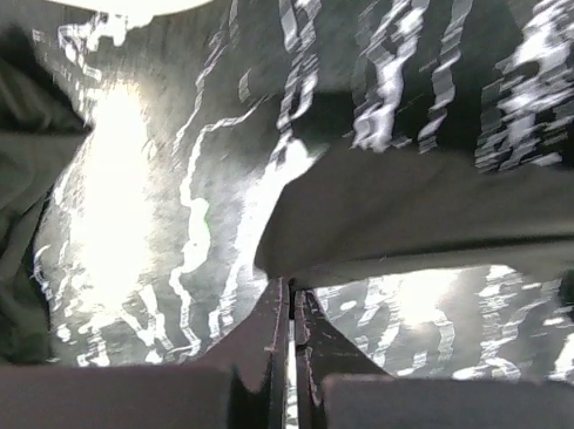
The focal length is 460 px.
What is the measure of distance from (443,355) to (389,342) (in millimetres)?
54

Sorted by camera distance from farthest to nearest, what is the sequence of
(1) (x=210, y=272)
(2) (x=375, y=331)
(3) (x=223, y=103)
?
(2) (x=375, y=331) > (1) (x=210, y=272) > (3) (x=223, y=103)

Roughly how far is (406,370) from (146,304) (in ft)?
0.727

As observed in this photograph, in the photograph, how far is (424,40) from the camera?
0.287 m

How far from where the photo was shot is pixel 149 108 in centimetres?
27.9

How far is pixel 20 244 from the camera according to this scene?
0.899 ft

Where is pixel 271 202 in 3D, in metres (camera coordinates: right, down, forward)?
(-0.010, -0.008, 0.311)

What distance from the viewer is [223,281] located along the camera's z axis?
0.327 metres

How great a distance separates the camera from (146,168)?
0.955ft

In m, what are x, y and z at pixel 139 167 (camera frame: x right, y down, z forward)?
(-0.092, -0.030, 0.290)

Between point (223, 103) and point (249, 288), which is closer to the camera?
point (223, 103)

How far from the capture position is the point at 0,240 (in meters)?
0.270

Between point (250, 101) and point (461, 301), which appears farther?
point (461, 301)

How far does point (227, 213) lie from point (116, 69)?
109mm

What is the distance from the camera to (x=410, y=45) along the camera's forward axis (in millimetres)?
287

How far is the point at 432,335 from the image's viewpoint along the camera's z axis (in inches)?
14.64

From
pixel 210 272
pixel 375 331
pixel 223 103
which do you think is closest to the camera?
pixel 223 103

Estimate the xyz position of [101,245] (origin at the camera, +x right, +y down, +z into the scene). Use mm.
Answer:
(-123, 21, 305)

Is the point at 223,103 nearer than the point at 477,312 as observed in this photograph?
Yes

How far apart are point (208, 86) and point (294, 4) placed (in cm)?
6.9

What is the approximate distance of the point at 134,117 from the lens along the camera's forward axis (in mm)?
280

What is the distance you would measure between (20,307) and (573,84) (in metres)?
0.393

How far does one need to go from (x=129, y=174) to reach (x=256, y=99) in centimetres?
9.2
